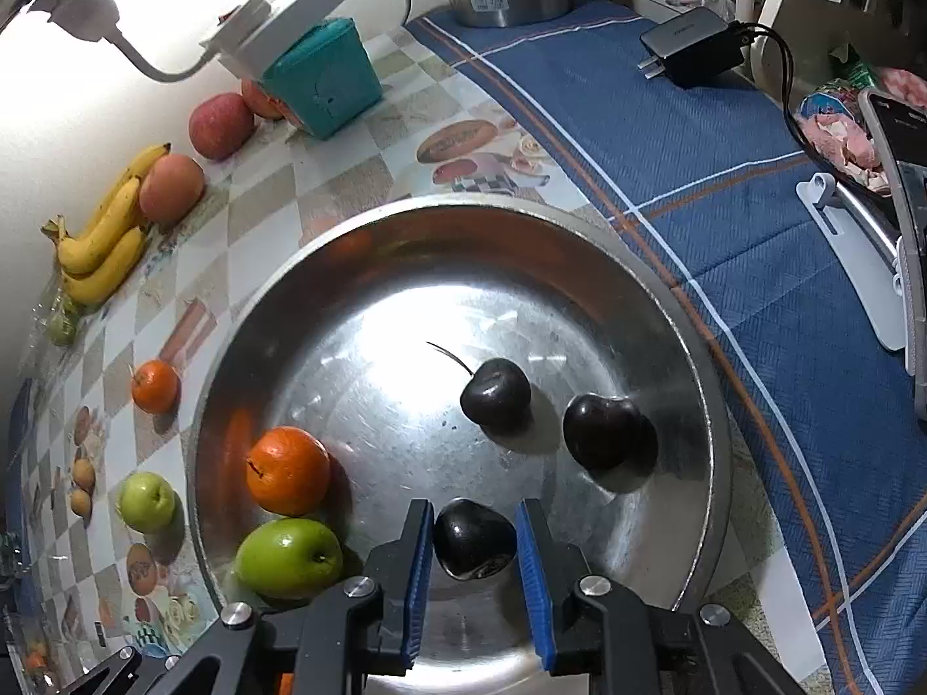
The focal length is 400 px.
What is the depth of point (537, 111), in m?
0.21
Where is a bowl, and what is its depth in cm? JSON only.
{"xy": [701, 364], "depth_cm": 12.0}
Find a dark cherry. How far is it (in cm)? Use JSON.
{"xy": [472, 537], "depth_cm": 11.4}
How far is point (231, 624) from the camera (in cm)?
6.2
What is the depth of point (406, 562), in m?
0.09
